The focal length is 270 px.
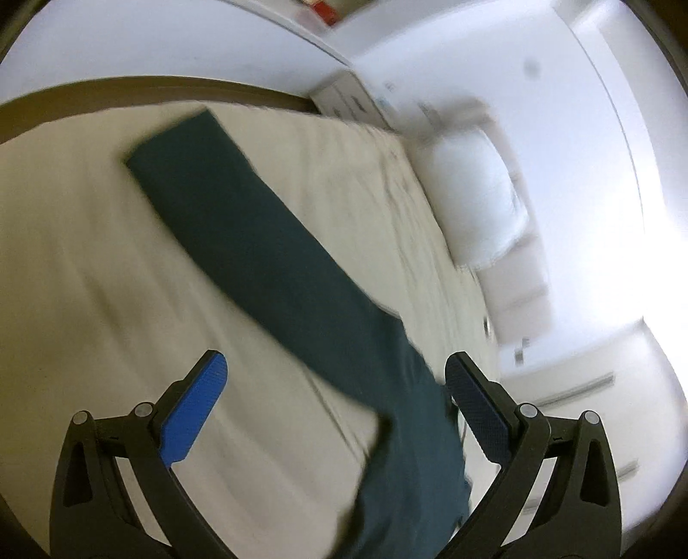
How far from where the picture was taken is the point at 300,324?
0.259 meters

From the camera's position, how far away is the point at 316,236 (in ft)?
1.085

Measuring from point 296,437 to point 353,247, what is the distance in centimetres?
27.8

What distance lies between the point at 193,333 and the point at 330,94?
1.722 m

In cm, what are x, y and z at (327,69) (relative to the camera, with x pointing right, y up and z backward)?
(-6.2, 122.2, -119.9)

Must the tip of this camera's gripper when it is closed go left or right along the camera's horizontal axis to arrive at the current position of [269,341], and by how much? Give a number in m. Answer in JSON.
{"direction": "left", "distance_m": 0.060}

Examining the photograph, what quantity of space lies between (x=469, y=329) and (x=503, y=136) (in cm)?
130.2

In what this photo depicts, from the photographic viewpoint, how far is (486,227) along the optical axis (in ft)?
3.241

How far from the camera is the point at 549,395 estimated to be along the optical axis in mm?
1625

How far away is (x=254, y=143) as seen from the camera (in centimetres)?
28.1

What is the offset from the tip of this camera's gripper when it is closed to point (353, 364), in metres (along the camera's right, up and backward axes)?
(0.019, -0.067, -0.172)

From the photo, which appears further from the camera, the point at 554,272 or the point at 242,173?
the point at 554,272

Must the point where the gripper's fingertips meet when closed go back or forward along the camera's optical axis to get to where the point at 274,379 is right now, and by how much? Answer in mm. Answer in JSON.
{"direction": "forward", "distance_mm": 85}

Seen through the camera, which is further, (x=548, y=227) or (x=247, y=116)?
(x=548, y=227)

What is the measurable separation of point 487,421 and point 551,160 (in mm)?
2057

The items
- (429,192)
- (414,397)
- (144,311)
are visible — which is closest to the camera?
(144,311)

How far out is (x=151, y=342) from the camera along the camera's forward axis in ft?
0.461

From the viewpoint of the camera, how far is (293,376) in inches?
9.22

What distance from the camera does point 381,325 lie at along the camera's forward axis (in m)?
0.382

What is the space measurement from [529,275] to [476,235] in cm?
98.9

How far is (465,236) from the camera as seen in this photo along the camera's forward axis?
1.027 m

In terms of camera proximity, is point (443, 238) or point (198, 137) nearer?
point (198, 137)

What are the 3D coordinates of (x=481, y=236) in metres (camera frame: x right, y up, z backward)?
(0.611, 0.178, -1.006)

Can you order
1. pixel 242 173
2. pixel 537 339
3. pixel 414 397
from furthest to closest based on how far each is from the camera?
pixel 537 339 → pixel 414 397 → pixel 242 173

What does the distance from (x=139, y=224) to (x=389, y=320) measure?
354 millimetres

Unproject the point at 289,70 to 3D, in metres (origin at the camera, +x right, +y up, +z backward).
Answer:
(-0.257, 1.116, -1.089)

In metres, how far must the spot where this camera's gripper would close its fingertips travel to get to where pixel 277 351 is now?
0.115
